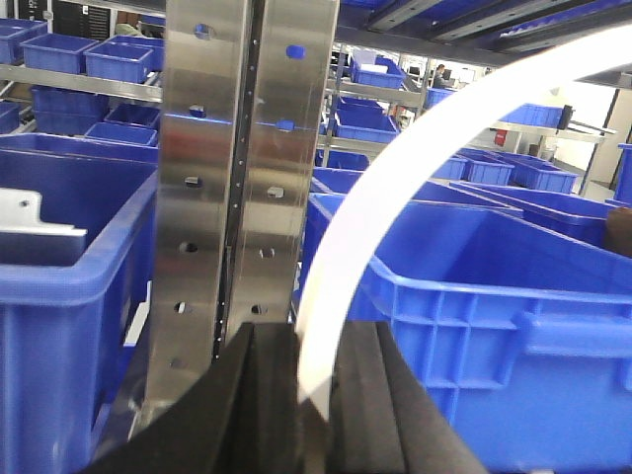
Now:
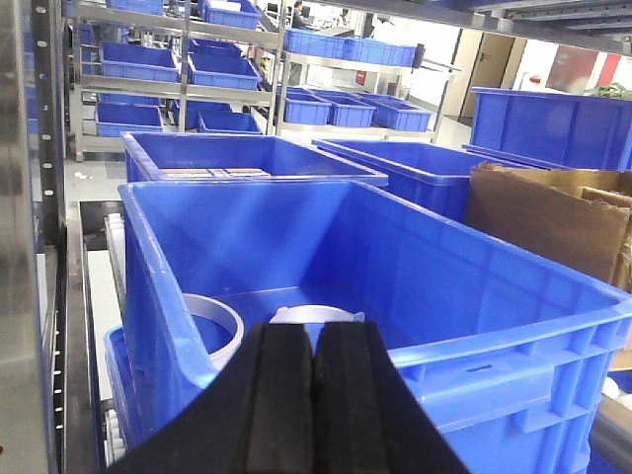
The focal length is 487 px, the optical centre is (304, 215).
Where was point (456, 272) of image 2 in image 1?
[582, 282]
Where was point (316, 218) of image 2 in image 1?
[453, 238]
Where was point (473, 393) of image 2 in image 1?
[579, 331]
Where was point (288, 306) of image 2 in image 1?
hidden
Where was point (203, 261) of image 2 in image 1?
hidden
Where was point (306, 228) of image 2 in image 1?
[444, 246]
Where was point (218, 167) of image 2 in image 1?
hidden
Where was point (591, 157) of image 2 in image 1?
out of view
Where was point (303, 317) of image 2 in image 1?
hidden
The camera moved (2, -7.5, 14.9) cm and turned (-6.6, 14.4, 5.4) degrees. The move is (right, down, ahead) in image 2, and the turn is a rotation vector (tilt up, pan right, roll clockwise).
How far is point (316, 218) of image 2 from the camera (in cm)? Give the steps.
Match in image 1: (453, 238)
Lens distortion: small
With the camera's turn undone = (453, 238) rotated by (6.6, -14.4, -5.4) degrees = (325, 174)
Shift in y = 174 - 218 = -44 px
Pixels from centre = 174 - 215 = -41 px
Depth = (focal length * move down - pixels from centre * move ahead) / shift = (487 * (-7.5) - (-41) * 14.9) / (-44) = (-3652.5 - (-610.9)) / (-44) = -3041.6 / (-44) = 69.1 cm
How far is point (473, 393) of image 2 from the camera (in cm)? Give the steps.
Match in image 1: (579, 331)
Lens distortion: small
With the camera's turn undone = (579, 331) rotated by (6.6, -14.4, -5.4) degrees = (438, 247)
Shift in y = 247 - 393 = -146 px
Pixels from centre = 247 - 215 = 32 px
Depth = (focal length * move down - pixels from centre * move ahead) / shift = (487 * (-7.5) - 32 * 14.9) / (-146) = (-3652.5 - 476.8) / (-146) = -4129.3 / (-146) = 28.3 cm
